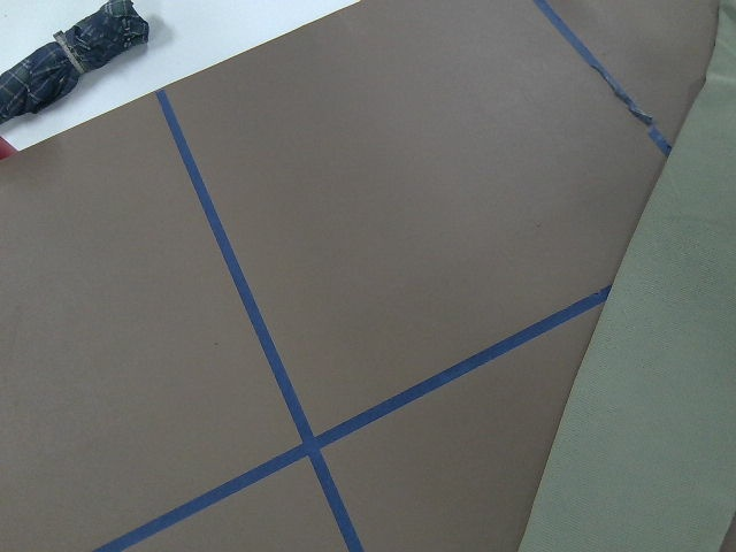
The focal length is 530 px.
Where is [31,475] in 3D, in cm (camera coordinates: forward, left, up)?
(43.0, 27.2, -15.9)

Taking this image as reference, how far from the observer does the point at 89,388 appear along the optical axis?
452 mm

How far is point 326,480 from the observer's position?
41.1cm

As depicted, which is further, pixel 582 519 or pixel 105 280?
pixel 105 280

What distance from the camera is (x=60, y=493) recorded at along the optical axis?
423 millimetres

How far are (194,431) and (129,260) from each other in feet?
0.565

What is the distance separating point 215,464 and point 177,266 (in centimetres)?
17.8

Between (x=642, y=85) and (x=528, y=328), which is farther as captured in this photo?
(x=642, y=85)

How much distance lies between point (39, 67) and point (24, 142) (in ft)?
0.316

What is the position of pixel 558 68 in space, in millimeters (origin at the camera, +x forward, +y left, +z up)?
(530, -188, 209)

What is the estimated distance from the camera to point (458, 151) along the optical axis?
0.506 m

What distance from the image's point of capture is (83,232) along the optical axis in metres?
0.506

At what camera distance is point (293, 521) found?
403 millimetres

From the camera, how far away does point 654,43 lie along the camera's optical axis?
53.2 cm

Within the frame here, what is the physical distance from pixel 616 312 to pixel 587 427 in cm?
9.9

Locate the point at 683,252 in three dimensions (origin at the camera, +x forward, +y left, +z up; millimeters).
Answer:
(454, -268, 23)

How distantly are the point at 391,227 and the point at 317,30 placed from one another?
248mm

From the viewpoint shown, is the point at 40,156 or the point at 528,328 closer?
the point at 528,328

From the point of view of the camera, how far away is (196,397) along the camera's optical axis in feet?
1.451

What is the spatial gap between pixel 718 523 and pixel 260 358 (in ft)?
1.194

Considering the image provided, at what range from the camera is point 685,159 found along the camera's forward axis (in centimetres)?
48.4

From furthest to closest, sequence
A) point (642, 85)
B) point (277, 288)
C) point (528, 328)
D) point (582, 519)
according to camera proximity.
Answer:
point (642, 85) > point (277, 288) > point (528, 328) > point (582, 519)

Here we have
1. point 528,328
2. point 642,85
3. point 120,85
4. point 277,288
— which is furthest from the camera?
point 120,85
